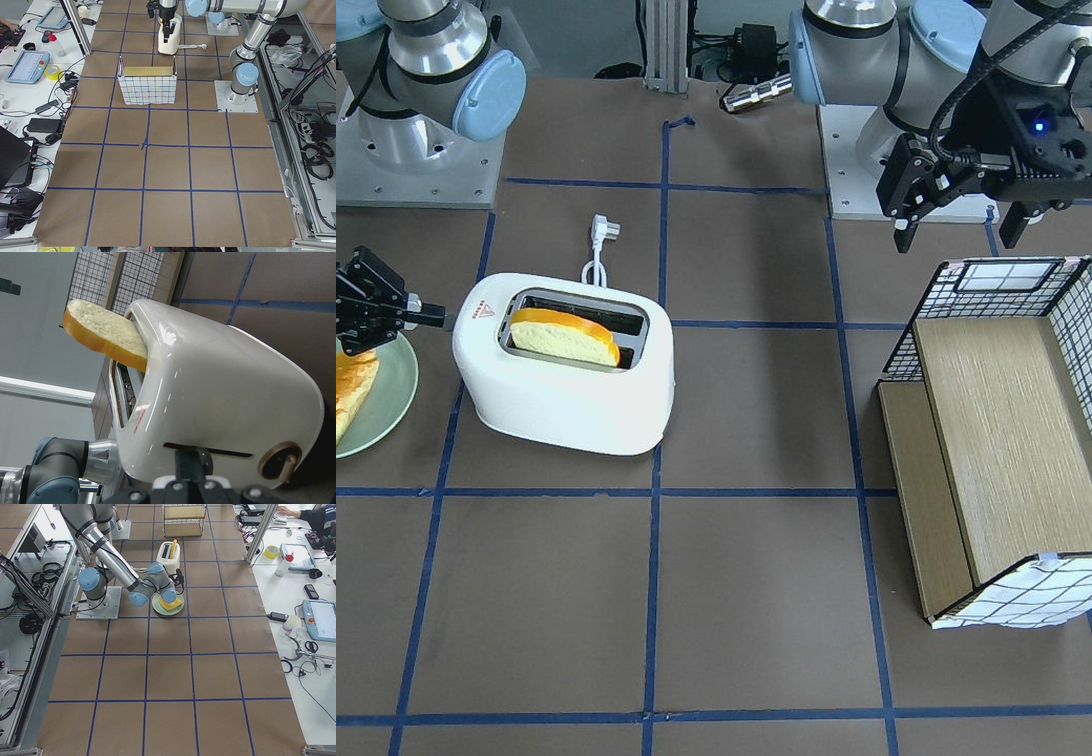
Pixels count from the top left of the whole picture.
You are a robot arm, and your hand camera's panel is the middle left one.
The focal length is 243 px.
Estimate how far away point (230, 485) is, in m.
0.204
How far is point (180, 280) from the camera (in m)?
0.619
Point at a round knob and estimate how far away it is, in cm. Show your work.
Location: (277, 462)
Edge pixels: (269, 479), (289, 441)
Apparent span = sqrt((289 - 269)^2 + (479 - 441)^2) = 43 px
Actual span: about 3.7 cm
Depth = focal length * actual span / apparent span = 243 * 3.7 / 43 = 20.9 cm
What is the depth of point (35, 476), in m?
0.586
